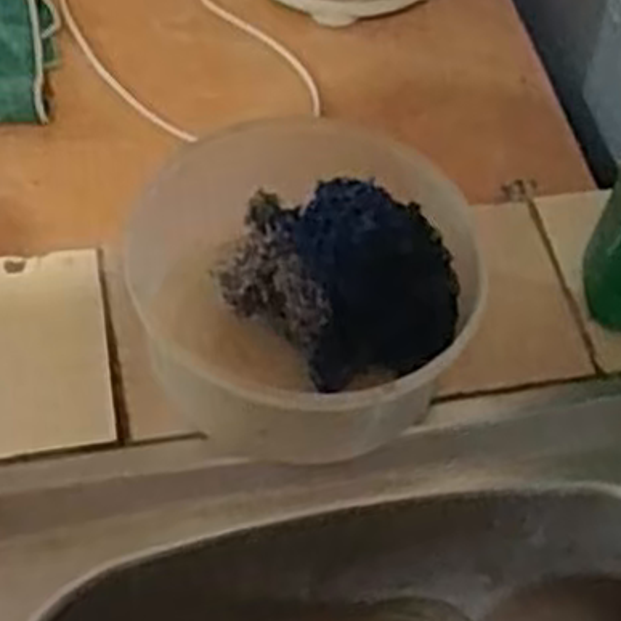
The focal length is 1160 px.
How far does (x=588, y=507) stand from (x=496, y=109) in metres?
0.337

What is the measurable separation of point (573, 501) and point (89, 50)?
0.510 metres

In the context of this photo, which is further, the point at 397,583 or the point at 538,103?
the point at 538,103

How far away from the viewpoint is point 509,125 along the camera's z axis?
81.9 cm

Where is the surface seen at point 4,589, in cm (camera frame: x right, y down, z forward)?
(-14.0, 12.8, 53.6)

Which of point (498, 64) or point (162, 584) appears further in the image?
point (498, 64)

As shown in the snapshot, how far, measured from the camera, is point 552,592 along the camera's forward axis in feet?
2.196

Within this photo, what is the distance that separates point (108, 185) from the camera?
2.565ft

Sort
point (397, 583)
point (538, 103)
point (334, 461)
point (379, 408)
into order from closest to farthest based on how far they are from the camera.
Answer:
point (379, 408) < point (334, 461) < point (397, 583) < point (538, 103)

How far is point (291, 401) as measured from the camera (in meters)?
0.510

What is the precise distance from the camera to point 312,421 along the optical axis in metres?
0.524

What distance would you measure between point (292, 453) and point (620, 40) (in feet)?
1.429

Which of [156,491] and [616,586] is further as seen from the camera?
[616,586]

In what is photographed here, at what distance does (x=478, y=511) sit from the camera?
1.972ft

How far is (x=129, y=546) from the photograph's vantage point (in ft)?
1.826

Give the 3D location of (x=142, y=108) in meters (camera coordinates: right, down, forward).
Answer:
(-0.122, -0.147, 0.857)

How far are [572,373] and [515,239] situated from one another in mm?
90

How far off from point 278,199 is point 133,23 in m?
0.332

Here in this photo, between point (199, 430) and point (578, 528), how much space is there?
0.209 m

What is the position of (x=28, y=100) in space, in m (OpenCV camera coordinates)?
(-0.195, -0.145, 0.819)

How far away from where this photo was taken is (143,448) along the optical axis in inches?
22.51

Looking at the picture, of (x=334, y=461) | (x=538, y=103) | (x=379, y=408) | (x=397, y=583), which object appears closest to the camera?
(x=379, y=408)

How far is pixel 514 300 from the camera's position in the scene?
2.090 ft
